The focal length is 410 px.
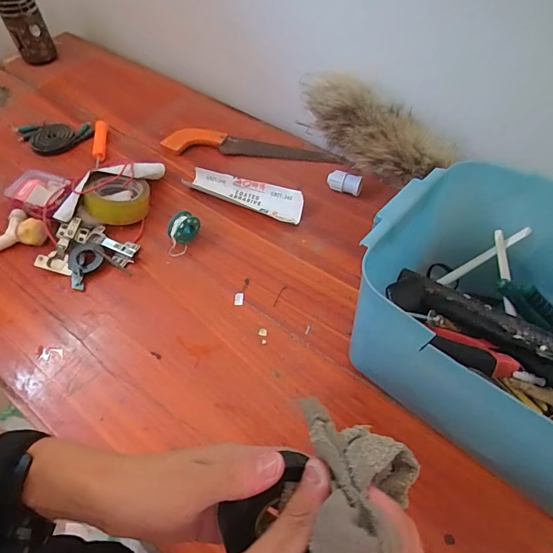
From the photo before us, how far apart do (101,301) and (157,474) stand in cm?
45.9

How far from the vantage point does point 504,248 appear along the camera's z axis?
1.782ft

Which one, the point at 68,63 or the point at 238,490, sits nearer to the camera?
the point at 238,490

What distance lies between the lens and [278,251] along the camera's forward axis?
2.319 ft

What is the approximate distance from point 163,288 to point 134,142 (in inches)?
17.07

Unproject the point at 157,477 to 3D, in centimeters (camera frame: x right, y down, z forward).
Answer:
(-7.2, 12.2, 24.5)

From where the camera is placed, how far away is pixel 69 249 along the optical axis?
69.0 centimetres

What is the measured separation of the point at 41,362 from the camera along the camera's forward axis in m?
0.580

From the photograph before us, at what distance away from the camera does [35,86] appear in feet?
3.475

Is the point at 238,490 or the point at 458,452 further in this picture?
the point at 458,452

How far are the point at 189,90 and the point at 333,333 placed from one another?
29.58 inches

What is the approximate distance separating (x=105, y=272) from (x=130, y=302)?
75mm

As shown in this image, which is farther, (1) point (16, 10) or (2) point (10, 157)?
(1) point (16, 10)

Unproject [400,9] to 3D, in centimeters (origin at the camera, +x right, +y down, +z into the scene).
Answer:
(14.7, -31.6, 47.9)

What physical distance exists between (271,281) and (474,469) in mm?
381

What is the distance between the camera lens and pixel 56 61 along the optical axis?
113.2 cm

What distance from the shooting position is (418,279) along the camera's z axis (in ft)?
1.916

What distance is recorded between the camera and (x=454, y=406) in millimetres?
428

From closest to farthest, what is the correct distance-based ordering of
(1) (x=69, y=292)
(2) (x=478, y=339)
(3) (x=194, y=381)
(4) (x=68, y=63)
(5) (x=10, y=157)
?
(2) (x=478, y=339)
(3) (x=194, y=381)
(1) (x=69, y=292)
(5) (x=10, y=157)
(4) (x=68, y=63)

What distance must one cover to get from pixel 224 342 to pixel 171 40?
0.864 metres

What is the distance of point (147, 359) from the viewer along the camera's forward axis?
58.6cm

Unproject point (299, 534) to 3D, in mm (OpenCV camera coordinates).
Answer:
(12, 142, 223)

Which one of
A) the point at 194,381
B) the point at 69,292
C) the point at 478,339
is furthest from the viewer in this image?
the point at 69,292
